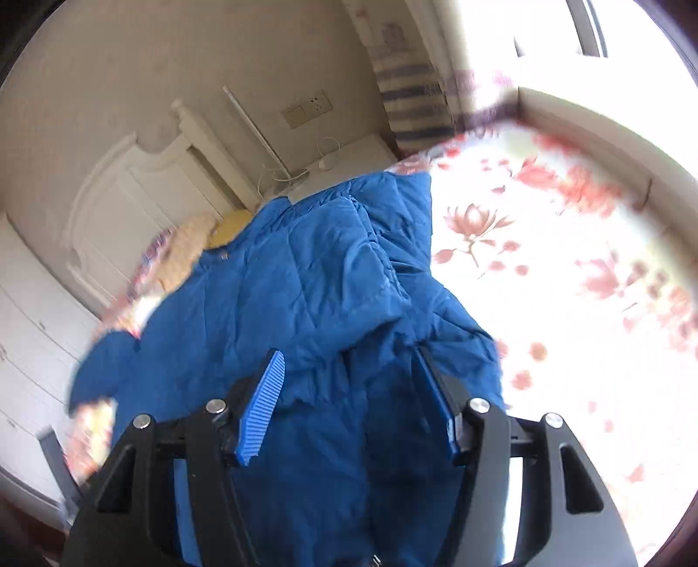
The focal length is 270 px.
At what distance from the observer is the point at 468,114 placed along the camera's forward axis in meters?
0.274

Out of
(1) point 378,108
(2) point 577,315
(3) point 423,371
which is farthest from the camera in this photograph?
(1) point 378,108

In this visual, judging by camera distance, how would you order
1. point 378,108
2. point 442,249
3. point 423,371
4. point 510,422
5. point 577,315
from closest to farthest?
1. point 510,422
2. point 423,371
3. point 577,315
4. point 442,249
5. point 378,108

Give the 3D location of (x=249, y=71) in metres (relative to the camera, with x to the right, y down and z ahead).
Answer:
(-0.352, -0.769, 0.677)

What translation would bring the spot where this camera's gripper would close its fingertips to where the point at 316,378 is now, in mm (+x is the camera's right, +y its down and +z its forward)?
(-20, 17, 21)

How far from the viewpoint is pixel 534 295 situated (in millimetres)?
144

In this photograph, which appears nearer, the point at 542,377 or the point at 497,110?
the point at 542,377

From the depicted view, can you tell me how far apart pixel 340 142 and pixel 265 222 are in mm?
732

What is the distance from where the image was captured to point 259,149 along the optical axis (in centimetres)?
90.8

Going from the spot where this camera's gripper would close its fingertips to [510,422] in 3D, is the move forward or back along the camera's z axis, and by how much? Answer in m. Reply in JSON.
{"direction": "back", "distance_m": 0.059}

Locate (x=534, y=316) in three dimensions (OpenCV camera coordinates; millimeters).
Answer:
(114, 18, 136)

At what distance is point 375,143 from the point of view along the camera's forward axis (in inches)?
31.97

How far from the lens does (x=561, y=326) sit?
123mm

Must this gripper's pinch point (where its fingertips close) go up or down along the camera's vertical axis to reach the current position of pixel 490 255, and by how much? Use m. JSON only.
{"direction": "up", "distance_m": 0.060}

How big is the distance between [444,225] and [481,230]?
35 millimetres

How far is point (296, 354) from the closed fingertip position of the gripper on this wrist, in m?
0.036

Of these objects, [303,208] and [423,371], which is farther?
[303,208]

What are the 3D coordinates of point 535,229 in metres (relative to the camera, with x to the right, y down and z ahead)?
(0.146, -0.045, 0.170)

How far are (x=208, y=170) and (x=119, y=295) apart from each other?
49.15 inches

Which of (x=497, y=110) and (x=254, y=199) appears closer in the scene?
(x=497, y=110)

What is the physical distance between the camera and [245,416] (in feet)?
0.239

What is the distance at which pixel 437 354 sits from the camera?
12.9cm

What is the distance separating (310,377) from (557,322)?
0.505 ft

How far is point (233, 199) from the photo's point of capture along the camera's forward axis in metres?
1.026

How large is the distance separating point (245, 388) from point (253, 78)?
1.040 meters

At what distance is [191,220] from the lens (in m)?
1.010

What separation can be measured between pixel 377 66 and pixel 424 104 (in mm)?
166
